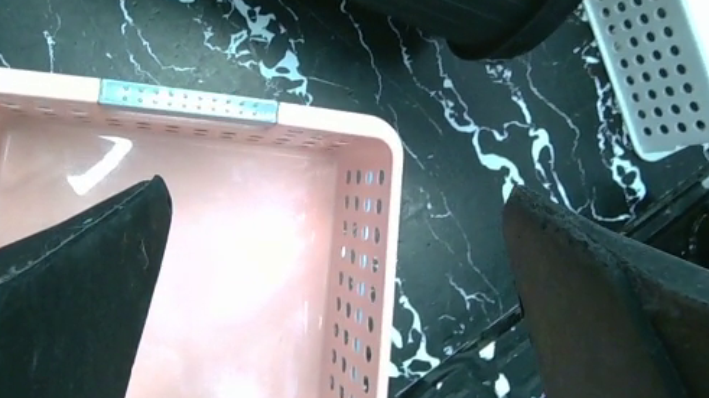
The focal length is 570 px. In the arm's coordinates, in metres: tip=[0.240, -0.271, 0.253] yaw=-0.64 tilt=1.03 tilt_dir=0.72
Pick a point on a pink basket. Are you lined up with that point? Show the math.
Pink basket: pixel (262, 361)
Where the gripper would land if lowered vertically: (229, 197)
Gap right in the image ≈ 0.023 m
Gap up in the image ≈ -0.099 m
Image right, in the arm's axes = (cos(yaw), sin(yaw)) = (cos(-0.64), sin(-0.64)) = (0.802, -0.597)
Image up, in the arm's axes = (-sin(yaw), cos(yaw)) = (0.597, 0.802)
Move = gap right * image right + gap up * image up = 0.023 * (0.802, -0.597) + (-0.099) * (0.597, 0.802) = (-0.041, -0.093) m
Goal = tip + move = (0.240, -0.271) + (-0.041, -0.093) = (0.199, -0.364) m
Distance to move = sqrt((-0.041)^2 + (-0.093)^2) = 0.102 m
Lined up (within 0.02 m)? 0.102 >= 0.02, so no
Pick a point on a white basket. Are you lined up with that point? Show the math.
White basket: pixel (699, 10)
Where the gripper would land if lowered vertically: (229, 197)
Gap right in the image ≈ 0.317 m
Gap up in the image ≈ 0.133 m
Image right, in the arm's axes = (cos(yaw), sin(yaw)) = (cos(-0.64), sin(-0.64)) = (0.802, -0.597)
Image up, in the arm's axes = (-sin(yaw), cos(yaw)) = (0.597, 0.802)
Move = gap right * image right + gap up * image up = 0.317 * (0.802, -0.597) + 0.133 * (0.597, 0.802) = (0.334, -0.083) m
Goal = tip + move = (0.240, -0.271) + (0.334, -0.083) = (0.574, -0.354) m
Distance to move = sqrt(0.334^2 + (-0.083)^2) = 0.344 m
Lined up (within 0.02 m)? 0.344 >= 0.02, so no
